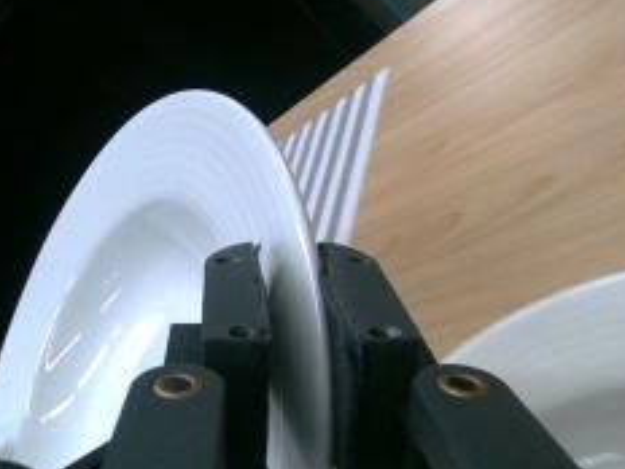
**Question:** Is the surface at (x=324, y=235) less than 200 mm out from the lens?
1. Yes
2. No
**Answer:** 2.

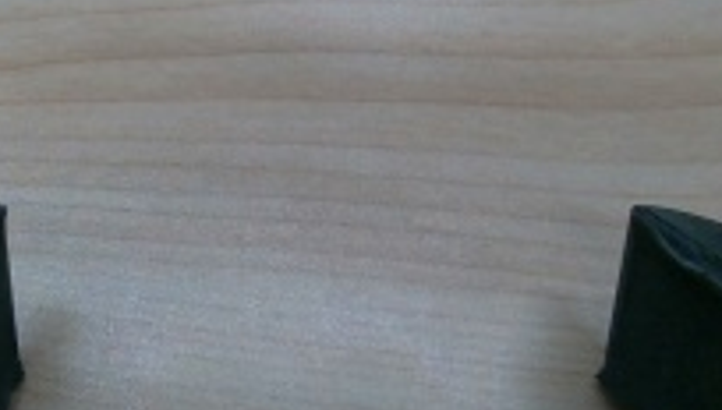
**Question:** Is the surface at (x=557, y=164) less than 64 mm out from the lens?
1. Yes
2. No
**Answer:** 2.

